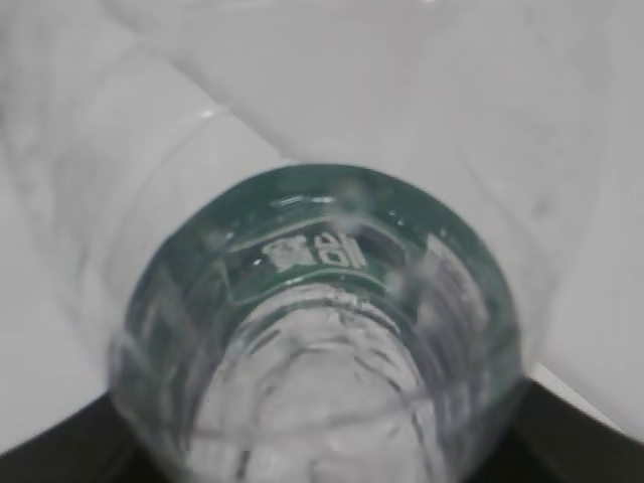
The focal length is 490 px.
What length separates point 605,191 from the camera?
37.0cm

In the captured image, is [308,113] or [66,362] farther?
[308,113]

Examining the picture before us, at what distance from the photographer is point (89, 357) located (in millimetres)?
323

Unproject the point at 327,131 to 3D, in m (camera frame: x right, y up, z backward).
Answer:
(0.003, 0.096, -0.512)

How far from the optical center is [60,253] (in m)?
0.376

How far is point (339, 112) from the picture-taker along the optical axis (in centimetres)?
49.5

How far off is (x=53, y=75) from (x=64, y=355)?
320mm

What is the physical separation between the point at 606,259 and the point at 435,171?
0.155 meters

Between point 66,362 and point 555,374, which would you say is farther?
point 555,374

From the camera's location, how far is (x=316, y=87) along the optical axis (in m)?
0.501

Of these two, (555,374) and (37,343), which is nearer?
(37,343)

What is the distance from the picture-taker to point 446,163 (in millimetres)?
446

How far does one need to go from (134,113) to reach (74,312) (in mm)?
251

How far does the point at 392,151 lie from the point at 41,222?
1.009 feet

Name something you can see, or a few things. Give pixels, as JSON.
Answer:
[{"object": "bottle", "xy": [322, 342]}]

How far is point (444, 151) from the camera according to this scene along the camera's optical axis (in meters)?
0.444

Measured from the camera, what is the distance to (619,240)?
14.67 inches

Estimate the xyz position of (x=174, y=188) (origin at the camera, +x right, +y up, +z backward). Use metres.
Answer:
(-0.140, 0.032, -0.461)
